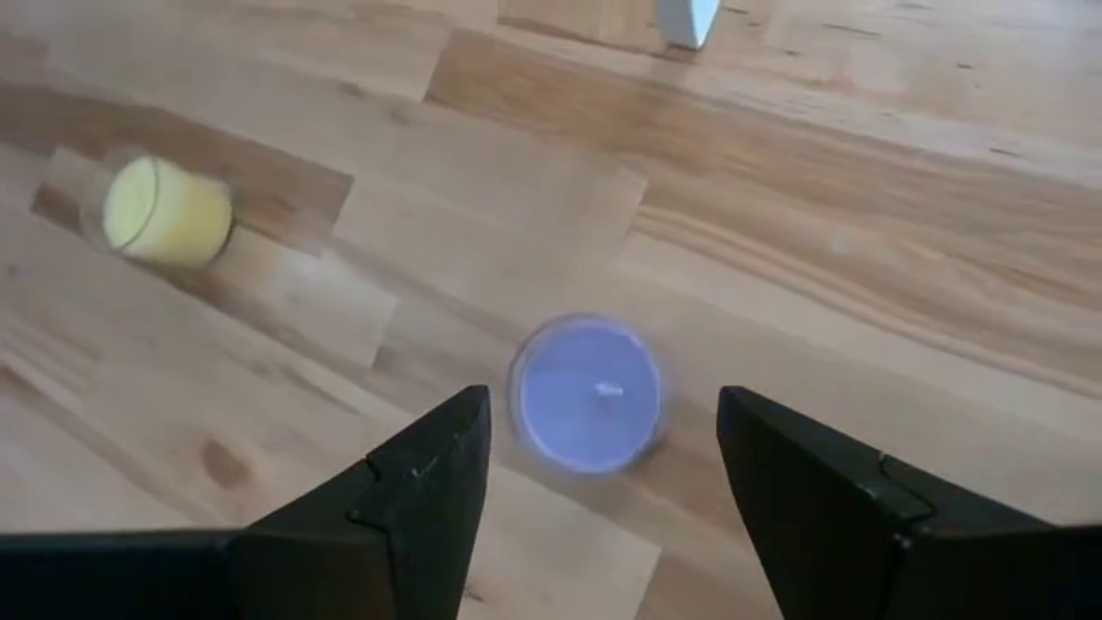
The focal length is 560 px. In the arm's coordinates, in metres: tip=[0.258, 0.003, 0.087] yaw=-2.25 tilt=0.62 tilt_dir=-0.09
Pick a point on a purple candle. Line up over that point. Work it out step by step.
Purple candle: at (588, 395)
Spot straight below the gripper: (694, 402)
Error right in the image ≈ -0.029 m
Error up in the image ≈ 0.002 m
Image right, in the arm's axes = (cos(yaw), sin(yaw)) = (cos(-2.25), sin(-2.25)) = (-0.628, -0.778)
Image up, in the arm's axes = (-sin(yaw), cos(yaw)) = (0.778, -0.628)
Move = error right · image right + error up · image up = -0.029 · (-0.628, -0.778) + 0.002 · (0.778, -0.628) = (0.020, 0.021) m
New position = tip + move = (0.258, 0.003) + (0.020, 0.021) = (0.278, 0.024) m
Distance to move = √(0.020² + 0.021²) = 0.029 m
Lined up already (within 0.02 m)? 0.029 ≥ 0.02, so no
